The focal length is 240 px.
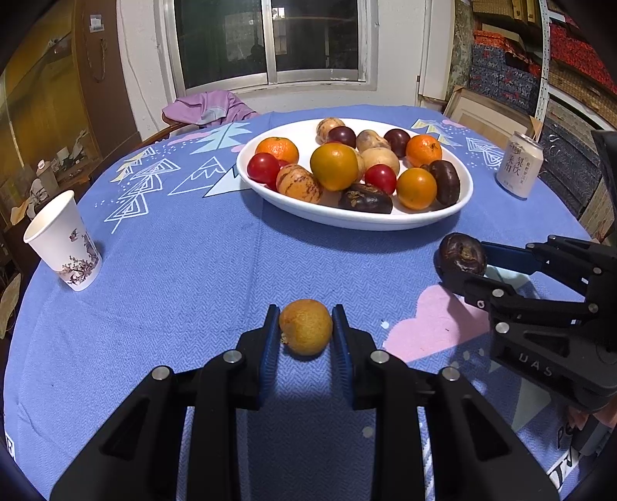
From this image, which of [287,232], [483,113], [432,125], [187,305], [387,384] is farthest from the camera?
[483,113]

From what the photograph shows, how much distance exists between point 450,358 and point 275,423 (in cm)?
10.8

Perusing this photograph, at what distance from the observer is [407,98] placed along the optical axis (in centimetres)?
112.9

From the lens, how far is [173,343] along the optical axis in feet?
0.428

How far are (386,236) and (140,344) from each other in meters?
0.208

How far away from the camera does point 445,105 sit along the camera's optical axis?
1.116m

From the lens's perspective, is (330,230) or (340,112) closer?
(330,230)

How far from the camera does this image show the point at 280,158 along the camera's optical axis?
22.0cm

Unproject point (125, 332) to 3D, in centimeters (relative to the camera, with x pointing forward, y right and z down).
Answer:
(13.3, -13.4, 5.9)

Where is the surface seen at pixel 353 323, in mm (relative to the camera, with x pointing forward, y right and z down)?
(139, 30, 43)

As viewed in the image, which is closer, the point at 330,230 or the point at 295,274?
the point at 295,274

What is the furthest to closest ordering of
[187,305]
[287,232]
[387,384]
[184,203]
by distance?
[184,203] > [287,232] > [187,305] > [387,384]

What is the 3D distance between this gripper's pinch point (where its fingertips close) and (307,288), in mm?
30

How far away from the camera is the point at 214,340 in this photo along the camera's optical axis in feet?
0.437

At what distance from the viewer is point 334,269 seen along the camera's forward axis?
0.550ft

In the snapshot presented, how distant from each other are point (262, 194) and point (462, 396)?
17.5cm

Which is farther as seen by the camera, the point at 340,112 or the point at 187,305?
the point at 340,112

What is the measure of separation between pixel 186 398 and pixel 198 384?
12 mm

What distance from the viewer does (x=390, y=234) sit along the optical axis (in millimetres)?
190

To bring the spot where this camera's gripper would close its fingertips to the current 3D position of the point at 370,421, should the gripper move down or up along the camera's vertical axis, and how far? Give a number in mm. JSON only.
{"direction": "down", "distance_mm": 53}

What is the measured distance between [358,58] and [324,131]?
1.271 m

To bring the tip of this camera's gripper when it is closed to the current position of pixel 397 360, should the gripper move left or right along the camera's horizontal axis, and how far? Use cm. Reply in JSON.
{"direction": "right", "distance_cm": 3.3}

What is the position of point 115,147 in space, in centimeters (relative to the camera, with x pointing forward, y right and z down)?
(76.4, -89.4, -50.6)

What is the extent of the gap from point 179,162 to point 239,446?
37.8cm

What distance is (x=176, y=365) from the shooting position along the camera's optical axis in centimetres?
12.0

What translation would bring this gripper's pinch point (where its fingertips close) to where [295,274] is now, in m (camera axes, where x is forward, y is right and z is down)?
(0.036, -0.007, -0.020)

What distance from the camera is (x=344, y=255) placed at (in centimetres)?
17.6
